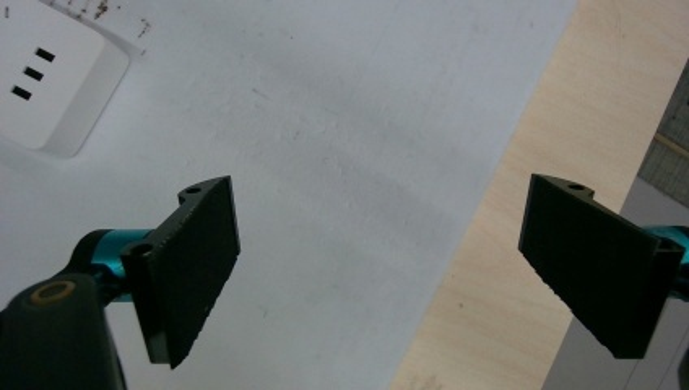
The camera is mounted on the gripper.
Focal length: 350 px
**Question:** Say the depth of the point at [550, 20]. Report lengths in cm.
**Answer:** 28.0

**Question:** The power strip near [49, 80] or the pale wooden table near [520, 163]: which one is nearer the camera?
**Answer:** power strip

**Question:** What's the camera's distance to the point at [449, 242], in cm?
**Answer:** 26.2

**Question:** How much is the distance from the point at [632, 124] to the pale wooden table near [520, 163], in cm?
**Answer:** 10.6

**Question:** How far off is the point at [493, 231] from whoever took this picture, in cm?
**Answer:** 27.9

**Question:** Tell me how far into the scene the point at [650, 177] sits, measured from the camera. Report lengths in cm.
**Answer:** 109.7

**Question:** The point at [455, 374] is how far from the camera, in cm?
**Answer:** 27.2

